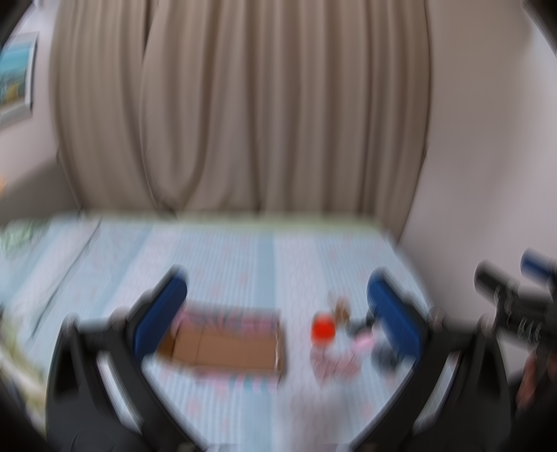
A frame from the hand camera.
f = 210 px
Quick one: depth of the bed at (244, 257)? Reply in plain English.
The bed at (244, 257) sits about 88.5 cm away.
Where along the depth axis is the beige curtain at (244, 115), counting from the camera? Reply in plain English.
78.0 cm.
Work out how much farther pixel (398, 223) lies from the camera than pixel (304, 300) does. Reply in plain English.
Depth difference is 34.8 cm.
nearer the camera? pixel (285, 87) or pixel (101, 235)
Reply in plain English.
Pixel (285, 87) is in front.
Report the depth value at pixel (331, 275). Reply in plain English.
Estimated at 78.5 cm.
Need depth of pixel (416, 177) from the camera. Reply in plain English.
Somewhere near 88.8 cm.
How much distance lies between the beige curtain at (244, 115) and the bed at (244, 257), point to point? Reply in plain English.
It comes to 58.6 cm.
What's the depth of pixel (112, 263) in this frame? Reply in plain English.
About 80.6 cm from the camera.
